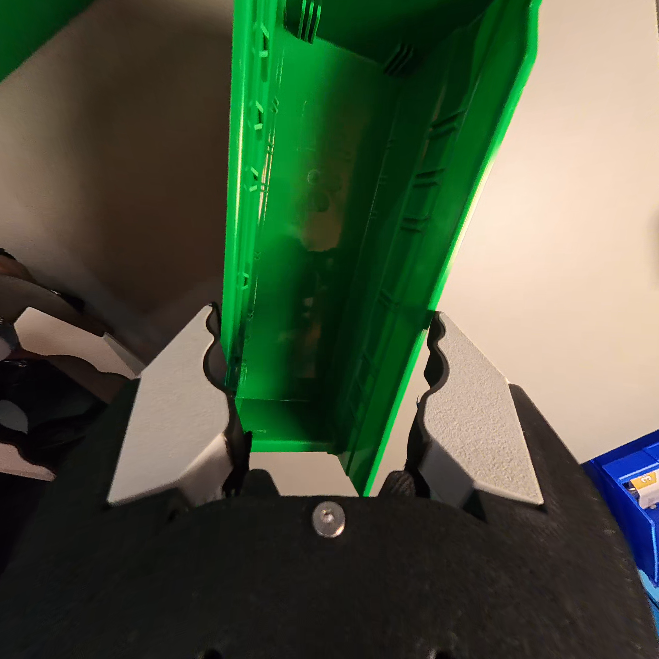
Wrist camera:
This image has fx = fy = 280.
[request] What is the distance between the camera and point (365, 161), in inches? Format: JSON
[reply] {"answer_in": 7.2}
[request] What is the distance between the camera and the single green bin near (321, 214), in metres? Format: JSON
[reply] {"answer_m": 0.189}
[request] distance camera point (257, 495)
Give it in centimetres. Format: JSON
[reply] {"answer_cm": 5.6}
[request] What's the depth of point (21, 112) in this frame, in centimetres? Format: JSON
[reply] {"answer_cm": 19.0}
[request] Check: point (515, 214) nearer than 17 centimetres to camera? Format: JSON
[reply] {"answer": false}
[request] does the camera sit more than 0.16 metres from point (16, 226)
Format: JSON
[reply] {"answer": true}
